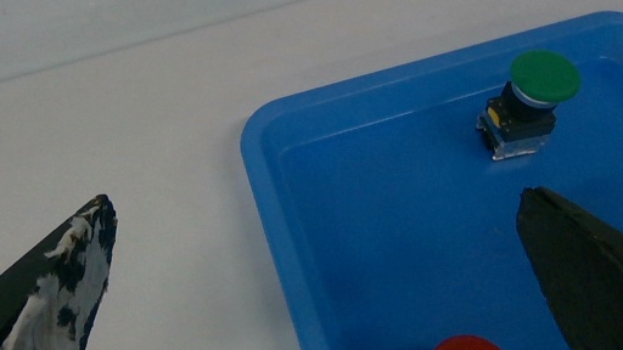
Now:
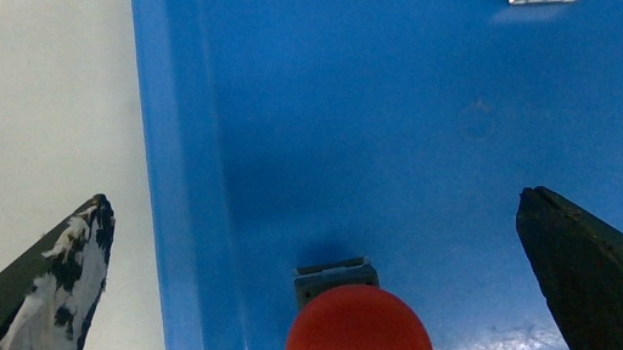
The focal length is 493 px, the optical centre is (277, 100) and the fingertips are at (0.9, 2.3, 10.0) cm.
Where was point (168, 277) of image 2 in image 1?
out of view
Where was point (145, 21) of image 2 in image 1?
[262, 198]
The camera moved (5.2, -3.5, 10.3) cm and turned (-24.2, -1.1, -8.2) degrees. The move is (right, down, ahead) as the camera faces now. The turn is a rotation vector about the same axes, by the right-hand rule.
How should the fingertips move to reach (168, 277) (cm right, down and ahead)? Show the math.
Match in image 1: out of view, so can't triangulate
Depth ≈ 17.6 cm
Right of the camera = (x - centre x) × depth / focal length = (168 - 277) × 17.6 / 493 = -3.9 cm
Down from the camera = (y - centre y) × depth / focal length = (277 - 100) × 17.6 / 493 = 6.3 cm
From the fingertips = (right, down, depth) - fingertips = (-3.9, 6.3, 17.6) - (0.9, 2.3, 10.0) = (-4.8, 4.0, 7.6) cm
Between the fingers? no
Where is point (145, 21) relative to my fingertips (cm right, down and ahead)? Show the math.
Match in image 1: (262, 198)
Lens distortion: small
Corrected for the turn = (262, 198) rotated by (24.2, 1.1, 8.2) degrees = (273, -15)
Parallax in x = 273 - 145 = 128 px
Pixels from centre = 273 - 277 = -4 px
Depth = (focal length × move right - pixels from centre × move ahead) / parallax = (493 × 5.2 - (-4) × 10.3) / 128 = (2563.6 - (-41.2)) / 128 = 2604.8 / 128 = 20.4 cm
Right of the camera = (x - centre x) × depth / focal length = (145 - 277) × 20.4 / 493 = -5.5 cm
Down from the camera = (y - centre y) × depth / focal length = (21 - 100) × 20.4 / 493 = -3.3 cm
From the fingertips = (right, down, depth) - fingertips = (-5.5, -3.3, 20.4) - (0.9, 2.3, 10.0) = (-6.4, -5.6, 10.4) cm
Between the fingers? no
